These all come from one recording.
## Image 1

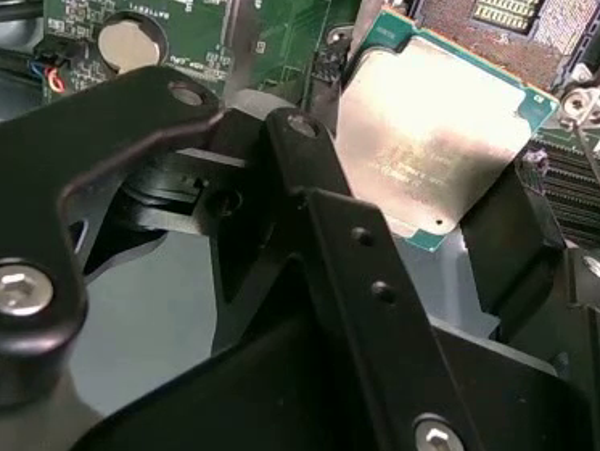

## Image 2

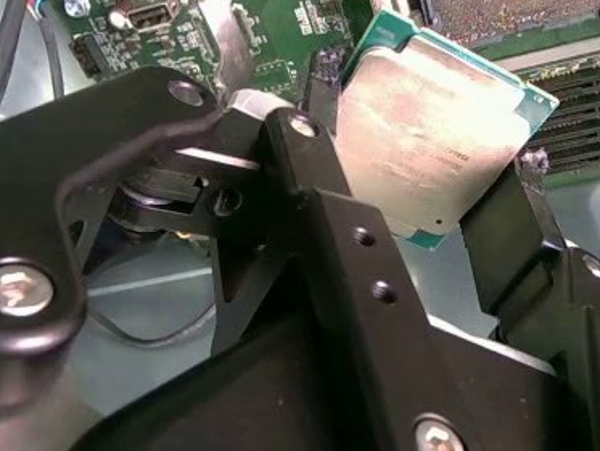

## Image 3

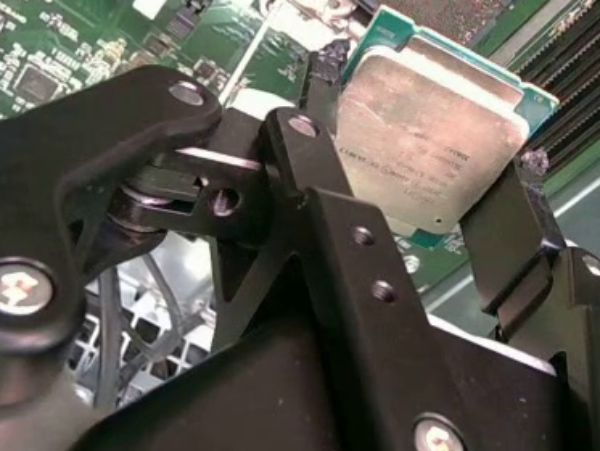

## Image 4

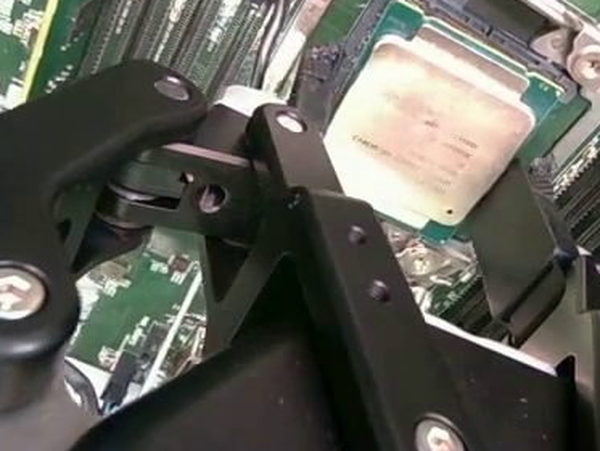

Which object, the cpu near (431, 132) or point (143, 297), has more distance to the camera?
That's point (143, 297).

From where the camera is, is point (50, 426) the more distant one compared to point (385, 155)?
No

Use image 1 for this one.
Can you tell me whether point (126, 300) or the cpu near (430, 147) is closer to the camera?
The cpu near (430, 147) is the nearer one.

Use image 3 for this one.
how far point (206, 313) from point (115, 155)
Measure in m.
My estimate is 0.213 m.

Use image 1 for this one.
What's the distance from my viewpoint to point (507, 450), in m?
Depth: 0.076 m.

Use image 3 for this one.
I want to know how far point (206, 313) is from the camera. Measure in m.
0.297 m from the camera.

